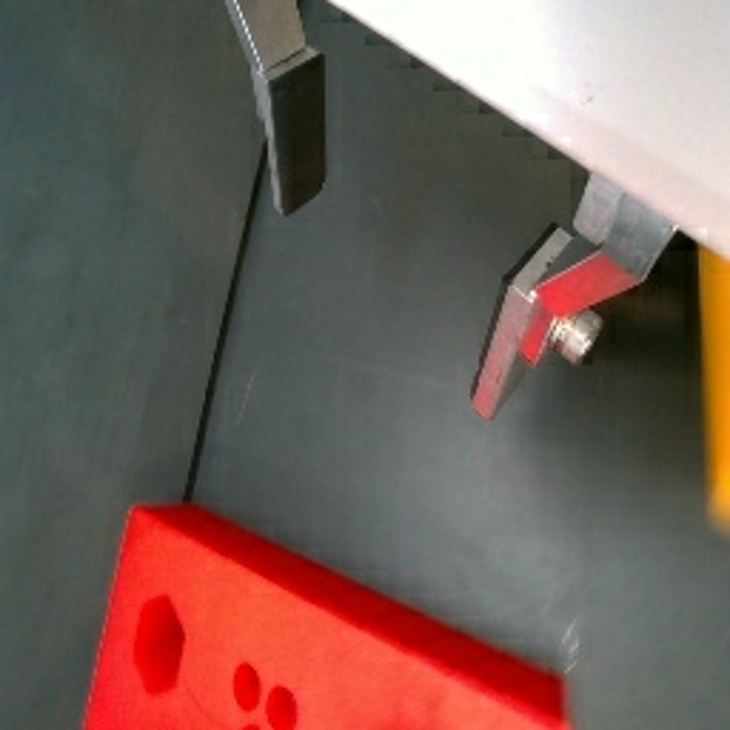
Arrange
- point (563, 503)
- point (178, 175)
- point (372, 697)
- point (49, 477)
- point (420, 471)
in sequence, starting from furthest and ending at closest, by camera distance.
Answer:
point (178, 175) → point (49, 477) → point (420, 471) → point (563, 503) → point (372, 697)

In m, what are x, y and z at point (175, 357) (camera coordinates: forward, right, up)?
(0.286, -0.117, 0.005)

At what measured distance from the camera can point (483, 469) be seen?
22.6 centimetres

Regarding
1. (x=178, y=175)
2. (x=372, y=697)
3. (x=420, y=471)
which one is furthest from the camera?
(x=178, y=175)

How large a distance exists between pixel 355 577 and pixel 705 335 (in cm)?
18.0

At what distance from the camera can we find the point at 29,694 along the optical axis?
0.847 feet

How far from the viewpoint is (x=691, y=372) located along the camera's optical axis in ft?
0.641

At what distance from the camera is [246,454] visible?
285 mm

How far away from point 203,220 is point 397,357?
146mm

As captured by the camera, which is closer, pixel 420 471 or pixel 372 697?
pixel 372 697

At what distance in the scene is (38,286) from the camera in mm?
255

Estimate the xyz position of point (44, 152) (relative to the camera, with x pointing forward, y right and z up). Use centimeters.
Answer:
(25.4, -18.0, 9.3)

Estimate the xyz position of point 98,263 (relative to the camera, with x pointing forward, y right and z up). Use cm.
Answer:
(26.7, -15.6, 4.7)

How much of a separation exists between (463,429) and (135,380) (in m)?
0.199

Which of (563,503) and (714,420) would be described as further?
(563,503)

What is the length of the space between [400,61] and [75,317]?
0.231 m

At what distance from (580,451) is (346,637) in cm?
12.5

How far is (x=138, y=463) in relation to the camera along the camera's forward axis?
279 mm

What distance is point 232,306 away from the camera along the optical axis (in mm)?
306

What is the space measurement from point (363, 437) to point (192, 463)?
0.404ft

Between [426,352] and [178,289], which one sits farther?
[178,289]

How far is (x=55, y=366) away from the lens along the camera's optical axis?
259mm

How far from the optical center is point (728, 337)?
0.125 meters
